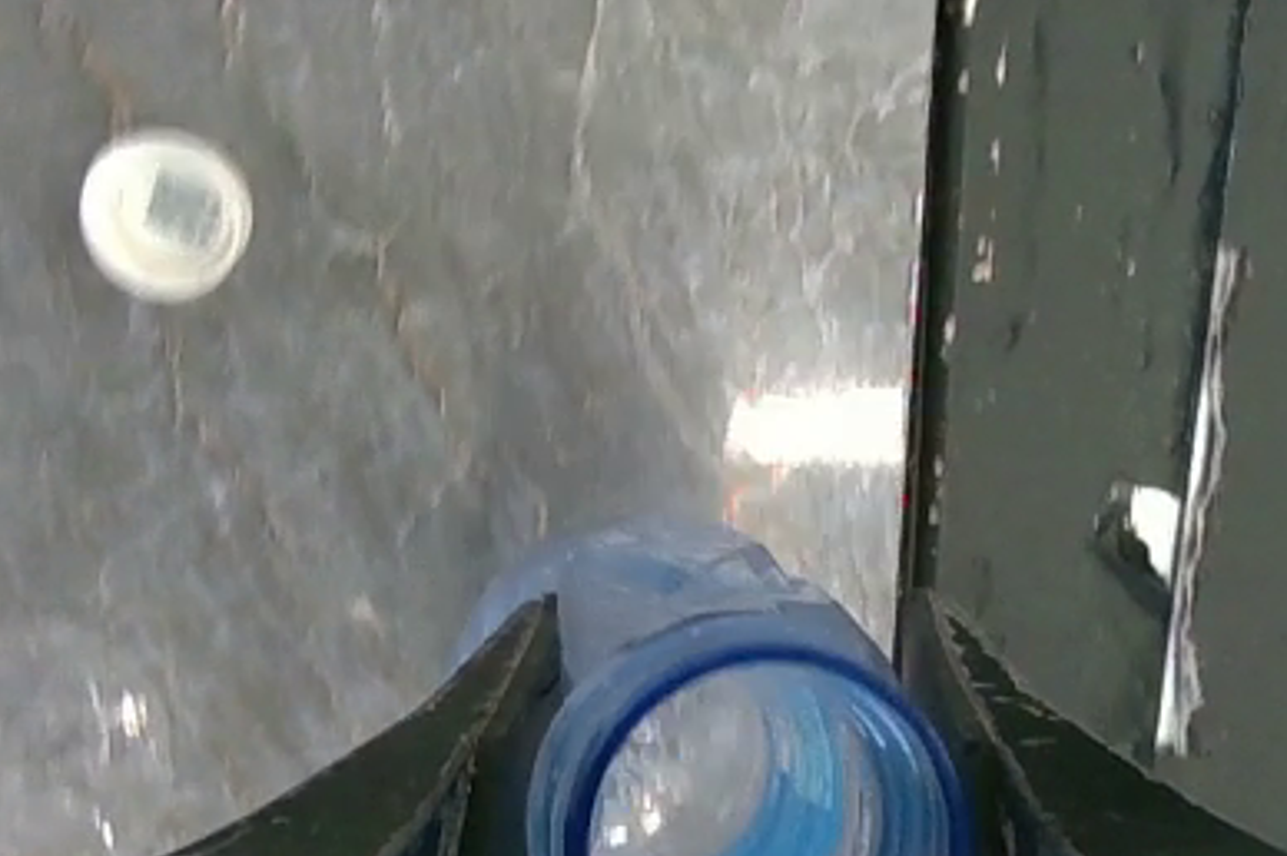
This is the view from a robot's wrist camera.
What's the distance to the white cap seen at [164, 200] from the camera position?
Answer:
roughly 260 mm
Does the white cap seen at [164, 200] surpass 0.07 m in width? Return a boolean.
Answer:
false
